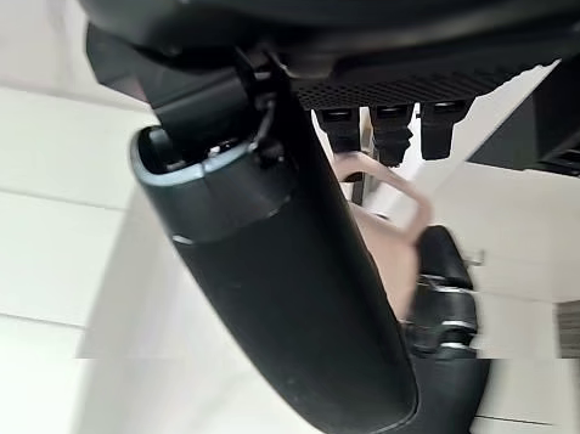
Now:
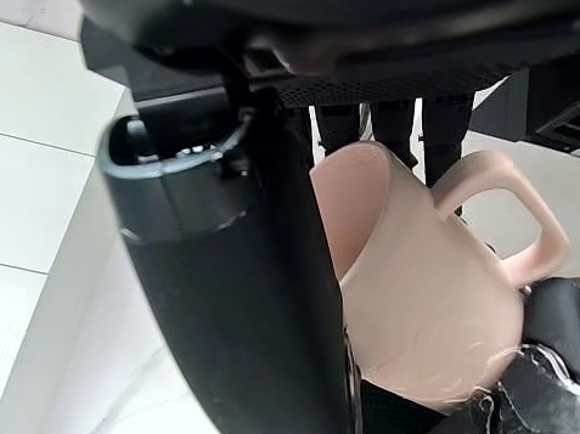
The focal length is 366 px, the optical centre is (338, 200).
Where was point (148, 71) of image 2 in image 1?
on the gripper
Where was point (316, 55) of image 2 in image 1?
on the gripper
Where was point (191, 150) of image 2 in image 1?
moved
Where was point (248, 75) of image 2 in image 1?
on the gripper
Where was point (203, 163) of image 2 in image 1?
moved
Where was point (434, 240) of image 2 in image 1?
moved
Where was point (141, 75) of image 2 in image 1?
on the gripper
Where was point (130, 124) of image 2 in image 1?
on the gripper
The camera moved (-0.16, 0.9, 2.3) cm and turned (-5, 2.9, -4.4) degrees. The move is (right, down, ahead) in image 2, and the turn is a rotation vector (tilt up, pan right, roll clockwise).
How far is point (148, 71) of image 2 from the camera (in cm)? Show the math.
Match in image 1: it moves with the camera, so can't triangulate
Depth ≈ 5.5 cm
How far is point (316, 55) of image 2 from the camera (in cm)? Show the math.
Match in image 1: it moves with the camera, so can't triangulate
Depth ≈ 5.4 cm
